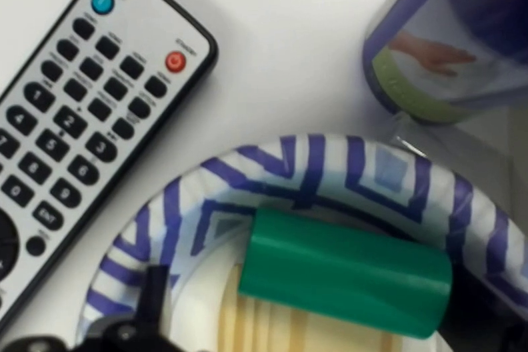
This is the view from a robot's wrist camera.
Query: Does the remote fall inside the left half of the frame?
Result: yes
Query: Looking through the camera, which side of the green cylinder near [366, 278] does the remote not sit on, right or left?
Result: right
Query: Which of the remote or the green cylinder near [366, 278] leaves more empty space between itself and the top of the image?
Result: the green cylinder
Query: Suppose the image is rotated 180 degrees. Which of the green cylinder near [366, 278] or the remote would end up nearer the bottom edge?
Result: the remote
